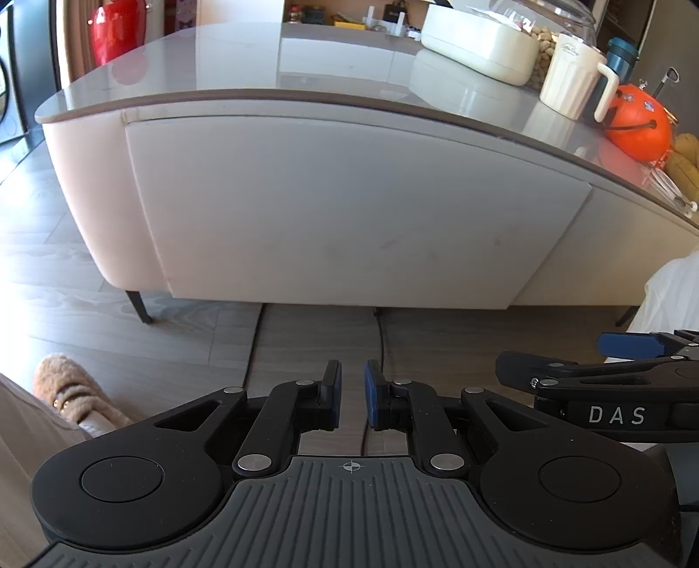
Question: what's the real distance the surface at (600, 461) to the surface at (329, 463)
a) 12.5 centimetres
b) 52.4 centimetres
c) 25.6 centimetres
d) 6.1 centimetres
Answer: d

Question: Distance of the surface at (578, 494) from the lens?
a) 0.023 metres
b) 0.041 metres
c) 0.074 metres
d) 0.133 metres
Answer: b

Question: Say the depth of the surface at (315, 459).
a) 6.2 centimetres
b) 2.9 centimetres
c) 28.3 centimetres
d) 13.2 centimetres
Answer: a

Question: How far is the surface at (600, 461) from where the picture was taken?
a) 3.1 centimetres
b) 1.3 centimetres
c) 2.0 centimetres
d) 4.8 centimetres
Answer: d

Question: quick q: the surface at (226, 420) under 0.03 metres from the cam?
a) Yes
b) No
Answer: b

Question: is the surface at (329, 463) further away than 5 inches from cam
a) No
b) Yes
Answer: a

